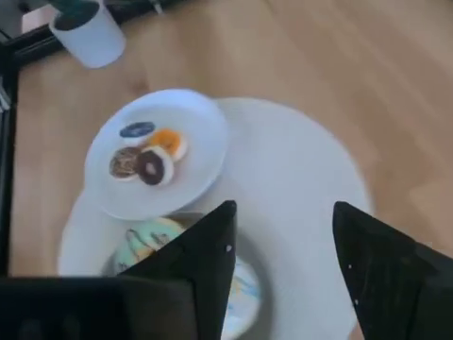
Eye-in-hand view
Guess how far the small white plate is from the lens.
440 millimetres.
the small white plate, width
195 millimetres.
